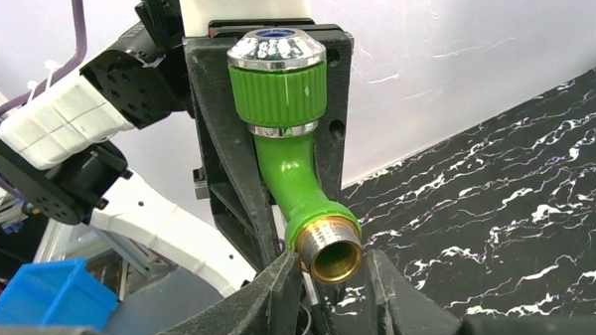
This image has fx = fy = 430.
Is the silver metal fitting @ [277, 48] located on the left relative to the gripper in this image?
yes
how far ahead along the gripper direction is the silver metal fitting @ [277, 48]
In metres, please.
0.064m
